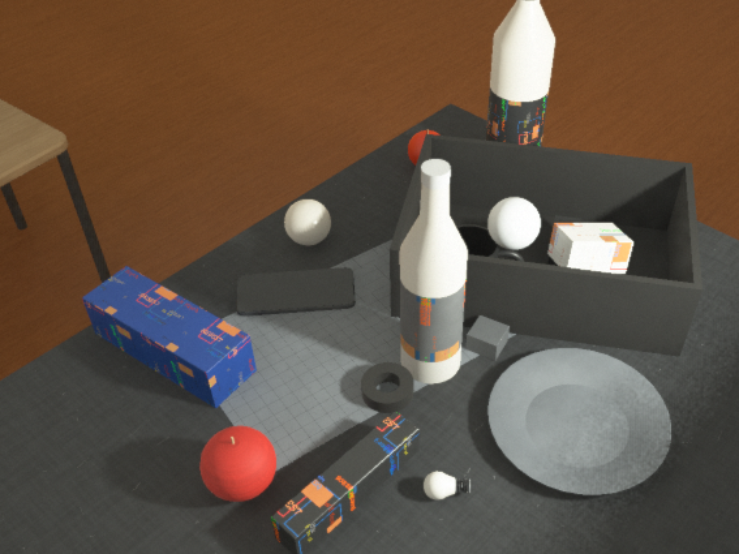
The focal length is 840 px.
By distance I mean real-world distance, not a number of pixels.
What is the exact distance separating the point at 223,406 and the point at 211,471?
5.82 inches

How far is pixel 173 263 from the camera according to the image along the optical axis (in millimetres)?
2395

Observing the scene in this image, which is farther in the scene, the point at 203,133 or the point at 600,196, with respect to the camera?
the point at 203,133

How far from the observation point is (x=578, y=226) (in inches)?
43.01

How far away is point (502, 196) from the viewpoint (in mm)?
1256

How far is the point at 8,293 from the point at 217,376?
1.55 meters

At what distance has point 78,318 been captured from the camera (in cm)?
225.0

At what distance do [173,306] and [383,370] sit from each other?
273 mm

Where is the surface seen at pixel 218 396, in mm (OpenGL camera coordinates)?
(-181, -144, -1015)

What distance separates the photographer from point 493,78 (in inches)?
48.25

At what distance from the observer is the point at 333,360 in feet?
3.51

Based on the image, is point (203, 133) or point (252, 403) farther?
point (203, 133)

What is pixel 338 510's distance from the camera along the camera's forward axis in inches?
34.78

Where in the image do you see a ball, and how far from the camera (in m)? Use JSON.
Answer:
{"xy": [514, 223], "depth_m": 1.048}

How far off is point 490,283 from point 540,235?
0.23m

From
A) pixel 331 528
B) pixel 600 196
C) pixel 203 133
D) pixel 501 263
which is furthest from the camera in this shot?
pixel 203 133

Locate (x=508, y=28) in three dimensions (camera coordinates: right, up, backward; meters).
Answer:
(0.195, 0.348, -1.166)

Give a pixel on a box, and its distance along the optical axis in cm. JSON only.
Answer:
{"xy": [171, 335], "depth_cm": 102.0}

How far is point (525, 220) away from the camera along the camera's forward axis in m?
1.05

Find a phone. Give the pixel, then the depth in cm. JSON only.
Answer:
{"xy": [295, 291], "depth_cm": 115.3}
